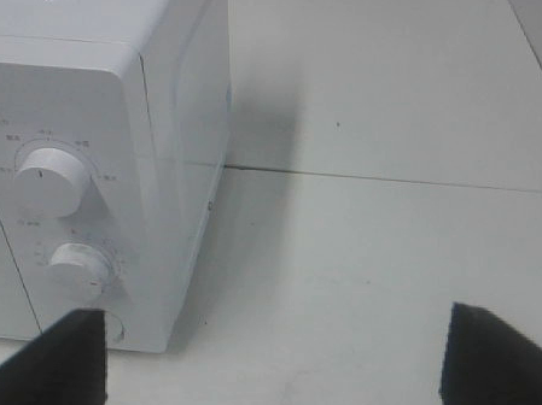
If this photo were cut into a left photo and a right photo, which one, right or left, would the microwave at pixel (59, 58) mostly fit into? left
The round button at pixel (51, 178) would end up on which side, right or left, if the picture were turned through 180°? right
Sliding the round button at pixel (51, 178) straight sideways out of the frame, which way is the longer trip, left or right? right
